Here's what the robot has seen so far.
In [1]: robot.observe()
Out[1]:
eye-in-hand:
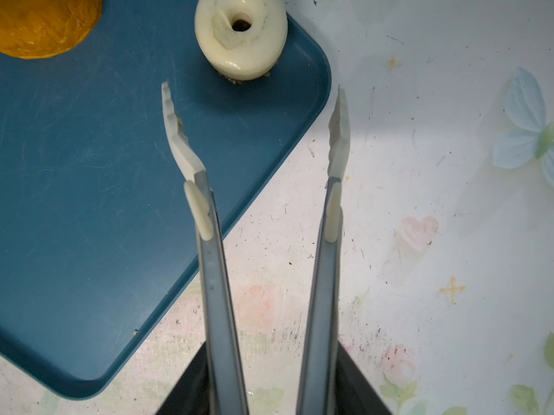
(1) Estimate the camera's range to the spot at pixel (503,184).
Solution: 234 millimeters
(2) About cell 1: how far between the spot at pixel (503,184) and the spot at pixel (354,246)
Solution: 152 millimeters
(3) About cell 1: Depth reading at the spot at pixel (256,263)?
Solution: 224 millimeters
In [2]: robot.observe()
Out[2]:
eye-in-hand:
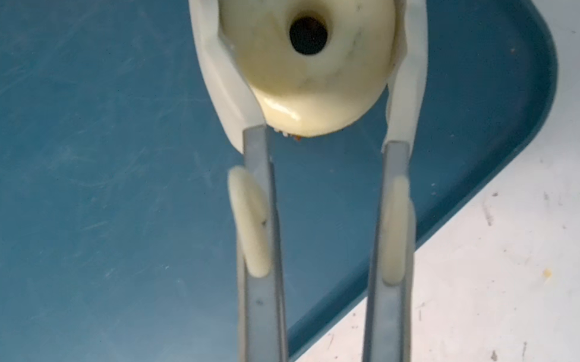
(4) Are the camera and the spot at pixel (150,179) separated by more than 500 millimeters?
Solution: no
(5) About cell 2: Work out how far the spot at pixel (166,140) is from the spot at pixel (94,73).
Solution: 41 millimeters
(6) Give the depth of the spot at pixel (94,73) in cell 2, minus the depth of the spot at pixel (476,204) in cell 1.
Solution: -38 millimeters
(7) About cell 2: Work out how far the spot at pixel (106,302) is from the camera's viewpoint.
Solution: 193 millimeters
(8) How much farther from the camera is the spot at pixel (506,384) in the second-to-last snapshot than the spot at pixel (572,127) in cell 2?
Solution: 63 millimeters
